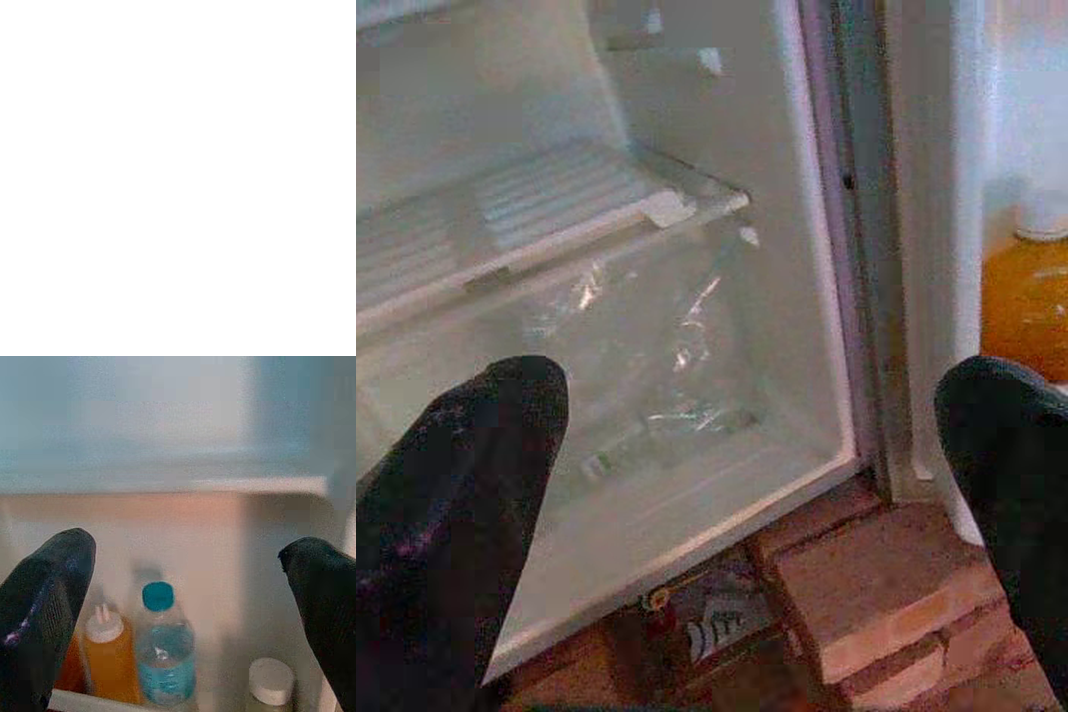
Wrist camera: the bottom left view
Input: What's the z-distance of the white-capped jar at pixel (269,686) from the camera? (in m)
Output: About 0.251 m
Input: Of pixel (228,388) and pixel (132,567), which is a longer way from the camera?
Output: Pixel (132,567)
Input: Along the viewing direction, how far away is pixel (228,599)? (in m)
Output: About 0.283 m
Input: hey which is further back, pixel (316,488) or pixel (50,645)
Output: Pixel (316,488)
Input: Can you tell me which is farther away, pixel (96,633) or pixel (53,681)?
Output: Pixel (96,633)
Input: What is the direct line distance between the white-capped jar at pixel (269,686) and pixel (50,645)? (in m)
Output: About 0.234 m
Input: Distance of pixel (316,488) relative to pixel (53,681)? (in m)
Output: About 0.148 m
